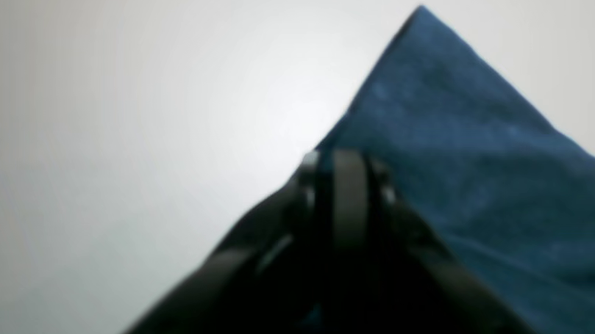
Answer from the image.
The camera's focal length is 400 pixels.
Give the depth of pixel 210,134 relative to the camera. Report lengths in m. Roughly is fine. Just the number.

0.14

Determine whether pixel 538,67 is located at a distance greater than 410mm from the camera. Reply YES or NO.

NO.

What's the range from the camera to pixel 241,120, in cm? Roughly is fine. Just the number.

15

